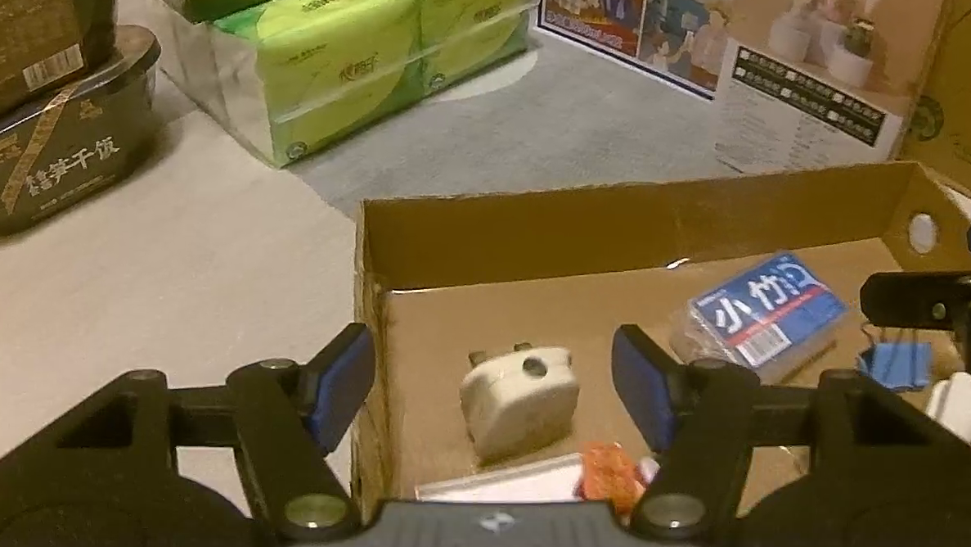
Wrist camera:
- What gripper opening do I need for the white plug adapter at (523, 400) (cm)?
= 4.6
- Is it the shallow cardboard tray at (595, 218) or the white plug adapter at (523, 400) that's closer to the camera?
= white plug adapter
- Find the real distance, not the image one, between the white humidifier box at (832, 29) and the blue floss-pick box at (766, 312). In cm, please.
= 17.4
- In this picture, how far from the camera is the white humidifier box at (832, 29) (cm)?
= 31.3
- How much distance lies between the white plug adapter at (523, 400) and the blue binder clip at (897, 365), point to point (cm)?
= 20.2
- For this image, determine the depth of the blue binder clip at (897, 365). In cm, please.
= 25.4
